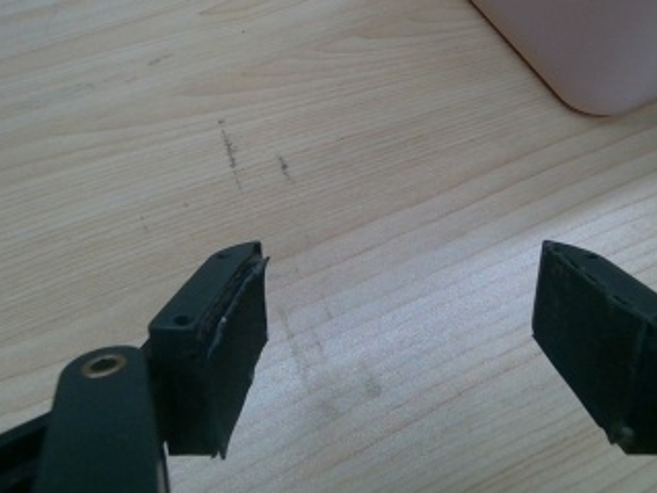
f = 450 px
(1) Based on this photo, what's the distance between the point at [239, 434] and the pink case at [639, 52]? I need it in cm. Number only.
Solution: 20.0
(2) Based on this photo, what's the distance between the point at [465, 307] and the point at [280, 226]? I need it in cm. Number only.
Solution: 8.0
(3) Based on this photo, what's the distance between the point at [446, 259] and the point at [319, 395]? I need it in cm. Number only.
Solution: 7.0
